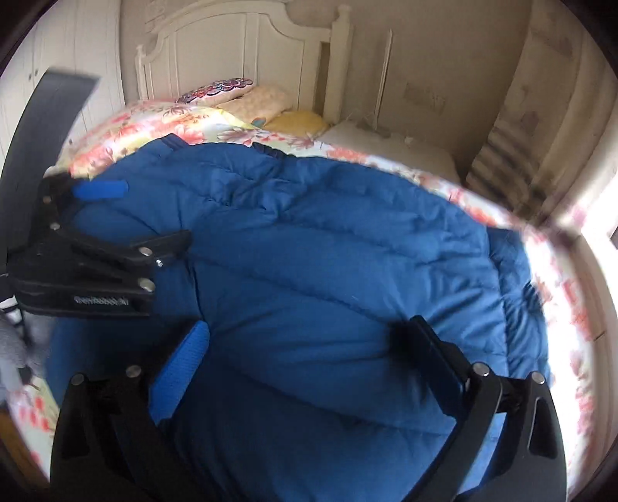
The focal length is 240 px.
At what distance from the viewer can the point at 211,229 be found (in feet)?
0.485

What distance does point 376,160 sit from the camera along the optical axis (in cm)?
35.6

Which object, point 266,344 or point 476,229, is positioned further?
point 476,229

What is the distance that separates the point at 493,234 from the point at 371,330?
17.0 centimetres

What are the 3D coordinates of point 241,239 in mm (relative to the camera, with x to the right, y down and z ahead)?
(-40, -9, 138)

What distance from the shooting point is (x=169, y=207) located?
160 mm

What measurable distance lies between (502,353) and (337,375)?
4.19 inches

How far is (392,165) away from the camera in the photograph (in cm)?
35.0

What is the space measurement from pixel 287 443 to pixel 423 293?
104 mm

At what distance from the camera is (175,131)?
369mm

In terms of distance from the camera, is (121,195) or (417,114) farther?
(417,114)

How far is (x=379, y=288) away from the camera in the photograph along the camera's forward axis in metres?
0.119

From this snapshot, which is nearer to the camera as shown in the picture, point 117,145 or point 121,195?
point 121,195

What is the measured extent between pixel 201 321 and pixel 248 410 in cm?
4.6

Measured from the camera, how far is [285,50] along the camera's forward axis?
78.7 cm

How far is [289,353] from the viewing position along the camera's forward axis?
0.099 metres

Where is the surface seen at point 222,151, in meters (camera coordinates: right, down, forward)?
(-0.090, -0.107, 0.223)

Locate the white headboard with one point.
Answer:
[232, 46]
